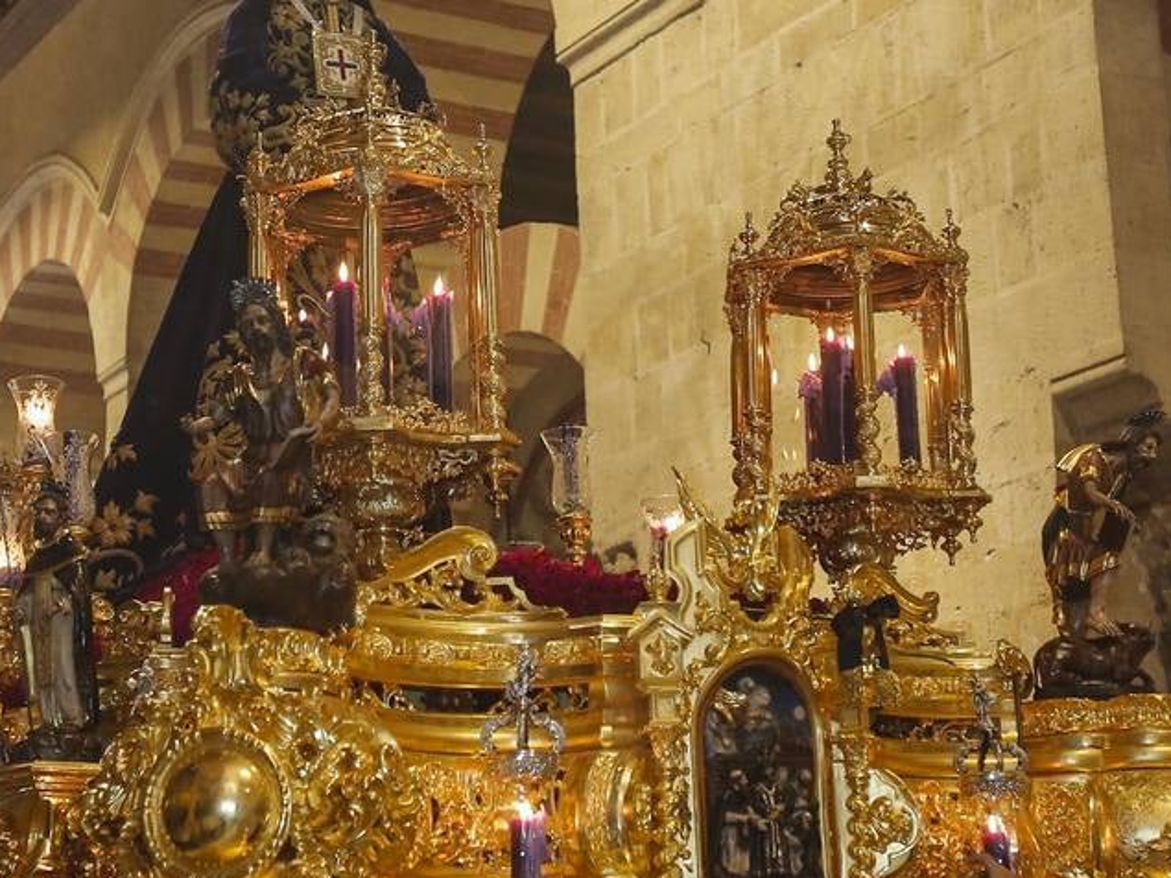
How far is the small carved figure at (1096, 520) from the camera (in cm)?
378.5
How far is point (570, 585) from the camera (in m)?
3.959
